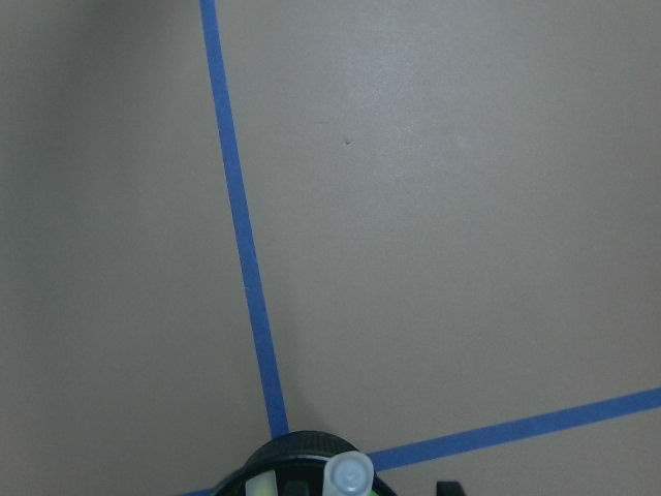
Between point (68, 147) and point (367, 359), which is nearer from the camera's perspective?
point (367, 359)

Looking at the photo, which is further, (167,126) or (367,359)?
(167,126)

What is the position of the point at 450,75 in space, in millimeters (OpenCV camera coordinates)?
(80, -113, 316)

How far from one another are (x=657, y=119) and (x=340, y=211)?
0.219m

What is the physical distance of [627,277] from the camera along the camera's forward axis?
11.18 inches

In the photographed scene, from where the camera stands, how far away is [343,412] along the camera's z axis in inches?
10.30

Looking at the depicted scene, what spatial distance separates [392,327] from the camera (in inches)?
10.76

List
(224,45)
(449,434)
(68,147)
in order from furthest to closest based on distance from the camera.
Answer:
(224,45)
(68,147)
(449,434)

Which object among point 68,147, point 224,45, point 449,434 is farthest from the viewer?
point 224,45

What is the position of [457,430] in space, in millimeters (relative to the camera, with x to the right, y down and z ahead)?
(69, 101, 261)

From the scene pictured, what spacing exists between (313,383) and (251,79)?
0.196 m

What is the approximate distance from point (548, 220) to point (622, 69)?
0.408 ft

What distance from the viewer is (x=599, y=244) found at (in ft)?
0.948

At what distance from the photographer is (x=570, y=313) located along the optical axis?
278mm

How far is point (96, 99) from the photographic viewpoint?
0.305 m

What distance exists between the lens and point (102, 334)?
0.269m

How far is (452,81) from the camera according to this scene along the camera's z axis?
31.5 cm

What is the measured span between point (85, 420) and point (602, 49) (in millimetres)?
398

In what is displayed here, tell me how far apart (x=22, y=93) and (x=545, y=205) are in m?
0.339

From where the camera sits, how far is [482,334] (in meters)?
0.273

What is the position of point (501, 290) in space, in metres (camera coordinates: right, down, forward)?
(0.100, 0.026, 0.280)

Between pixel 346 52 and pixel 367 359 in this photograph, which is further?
pixel 346 52

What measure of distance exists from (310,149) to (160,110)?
10.0cm
